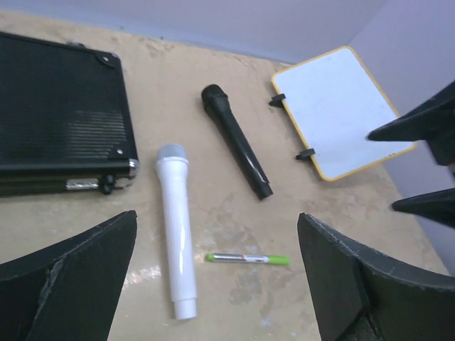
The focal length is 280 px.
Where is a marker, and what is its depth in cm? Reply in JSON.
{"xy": [214, 257], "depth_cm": 38.6}
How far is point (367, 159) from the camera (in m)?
0.568
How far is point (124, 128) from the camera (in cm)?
35.7
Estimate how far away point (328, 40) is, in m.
0.821
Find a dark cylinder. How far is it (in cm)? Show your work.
Pixel: (217, 106)
Endpoints: (207, 85), (262, 198)
Size in the image = sqrt((262 - 207)^2 + (198 - 85)^2) = 126 px
Real size: about 22.8 cm
Depth = focal length * real size / size in the image = 280 * 22.8 / 126 = 50.7 cm
